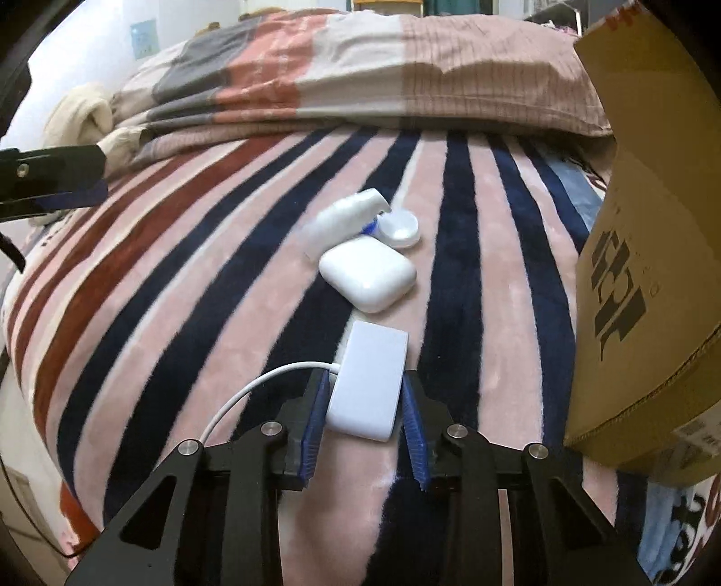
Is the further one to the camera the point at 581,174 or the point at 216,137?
the point at 216,137

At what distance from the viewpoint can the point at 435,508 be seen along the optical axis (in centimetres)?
8.6

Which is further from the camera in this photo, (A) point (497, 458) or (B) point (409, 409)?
(B) point (409, 409)

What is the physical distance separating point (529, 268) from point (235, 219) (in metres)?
0.237

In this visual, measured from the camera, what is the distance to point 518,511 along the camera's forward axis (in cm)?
5.2

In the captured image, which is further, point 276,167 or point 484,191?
point 276,167

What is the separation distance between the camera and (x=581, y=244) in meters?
0.187

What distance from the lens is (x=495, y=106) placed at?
28.3cm

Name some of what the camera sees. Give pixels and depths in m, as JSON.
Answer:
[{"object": "striped blanket", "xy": [216, 280], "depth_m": 0.170}]

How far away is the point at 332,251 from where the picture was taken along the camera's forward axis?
0.164 meters

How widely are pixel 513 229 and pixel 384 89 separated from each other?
28.9cm

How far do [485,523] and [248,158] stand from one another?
0.411m

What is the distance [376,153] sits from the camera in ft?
0.988

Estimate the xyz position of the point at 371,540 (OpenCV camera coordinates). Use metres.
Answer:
(0.005, 0.090, 0.079)

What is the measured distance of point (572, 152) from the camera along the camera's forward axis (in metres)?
0.345

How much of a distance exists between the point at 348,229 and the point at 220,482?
146mm

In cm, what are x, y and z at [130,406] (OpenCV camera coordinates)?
(-13.1, 5.7, 11.1)

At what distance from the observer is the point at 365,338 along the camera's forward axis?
124mm
